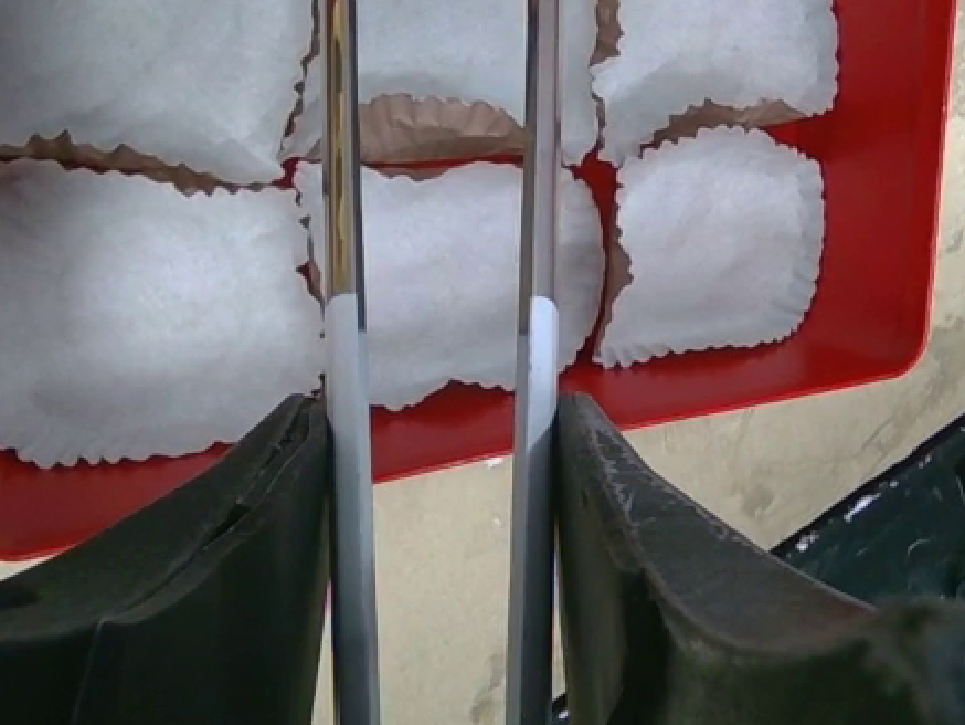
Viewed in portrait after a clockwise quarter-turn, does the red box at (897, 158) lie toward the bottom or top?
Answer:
Bottom.
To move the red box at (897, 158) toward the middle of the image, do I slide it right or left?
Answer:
Left.
